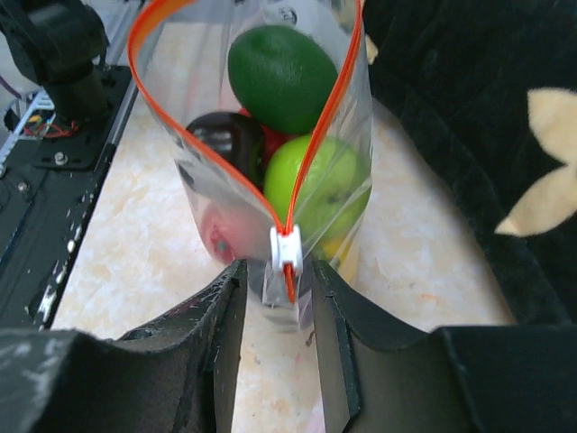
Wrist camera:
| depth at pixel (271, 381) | 29.7 cm |
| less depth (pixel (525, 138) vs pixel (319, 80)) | pixel (319, 80) |
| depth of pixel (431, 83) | 37.4 cm |
